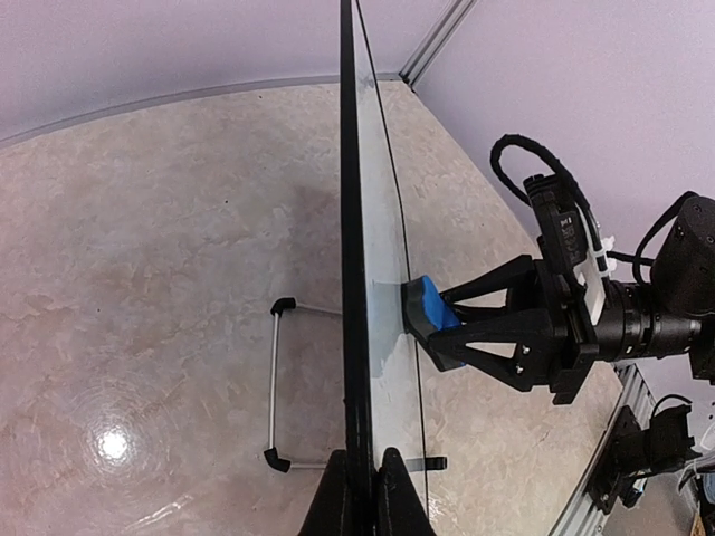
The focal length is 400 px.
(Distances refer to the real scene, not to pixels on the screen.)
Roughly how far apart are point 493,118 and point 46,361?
747 millimetres

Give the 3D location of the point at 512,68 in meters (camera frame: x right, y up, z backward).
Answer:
(0.272, 0.354, -0.601)

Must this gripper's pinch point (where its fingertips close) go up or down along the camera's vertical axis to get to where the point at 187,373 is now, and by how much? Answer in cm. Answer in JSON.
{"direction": "down", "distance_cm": 3.6}

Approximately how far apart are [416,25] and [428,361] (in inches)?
22.85

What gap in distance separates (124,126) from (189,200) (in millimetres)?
133

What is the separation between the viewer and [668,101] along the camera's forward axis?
42.9 cm

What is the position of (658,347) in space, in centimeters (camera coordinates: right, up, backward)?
(21.7, -5.7, -22.4)

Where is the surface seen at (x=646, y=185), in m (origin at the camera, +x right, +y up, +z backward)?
(0.459, 0.132, -0.505)

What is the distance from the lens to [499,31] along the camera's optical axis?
1.922 feet

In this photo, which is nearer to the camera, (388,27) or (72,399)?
(72,399)

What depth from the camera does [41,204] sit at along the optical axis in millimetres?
294

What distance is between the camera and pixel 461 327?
24.3 centimetres

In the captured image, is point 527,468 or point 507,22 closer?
point 527,468

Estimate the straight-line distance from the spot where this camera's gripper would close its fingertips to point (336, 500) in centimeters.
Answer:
2.6

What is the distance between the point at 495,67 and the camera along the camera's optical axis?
2.046 ft

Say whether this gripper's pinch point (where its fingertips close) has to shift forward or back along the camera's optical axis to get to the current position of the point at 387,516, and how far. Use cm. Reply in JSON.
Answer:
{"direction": "back", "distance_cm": 2.9}

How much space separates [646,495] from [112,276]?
82.6cm

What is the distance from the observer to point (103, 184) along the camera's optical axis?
33.6 cm

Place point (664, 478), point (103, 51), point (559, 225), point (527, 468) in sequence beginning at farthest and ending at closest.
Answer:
point (664, 478)
point (527, 468)
point (103, 51)
point (559, 225)

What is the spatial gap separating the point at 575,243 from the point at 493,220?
1.376ft

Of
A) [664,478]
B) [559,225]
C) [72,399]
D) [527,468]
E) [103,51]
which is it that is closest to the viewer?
[559,225]

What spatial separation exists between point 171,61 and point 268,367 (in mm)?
382

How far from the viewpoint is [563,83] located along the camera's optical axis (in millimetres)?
547

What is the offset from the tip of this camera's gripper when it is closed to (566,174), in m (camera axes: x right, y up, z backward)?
(0.108, 0.100, -0.089)

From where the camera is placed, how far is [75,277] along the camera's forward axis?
11.24 inches

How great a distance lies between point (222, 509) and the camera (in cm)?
25.7
